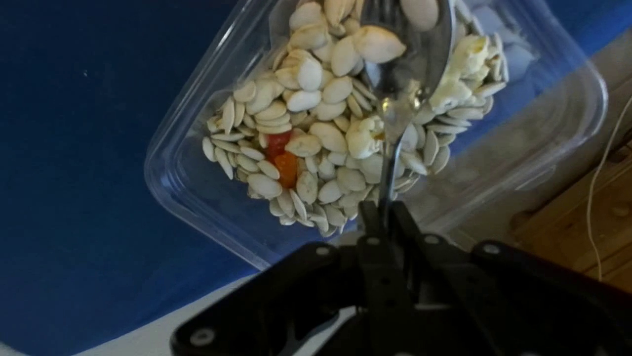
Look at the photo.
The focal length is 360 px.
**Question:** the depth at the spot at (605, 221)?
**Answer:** Around 1025 mm

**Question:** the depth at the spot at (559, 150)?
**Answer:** Around 219 mm

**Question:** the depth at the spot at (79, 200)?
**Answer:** Around 305 mm

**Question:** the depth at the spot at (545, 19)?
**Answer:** Around 183 mm

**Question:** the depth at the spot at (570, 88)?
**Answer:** Around 201 mm

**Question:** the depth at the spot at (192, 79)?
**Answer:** Around 229 mm

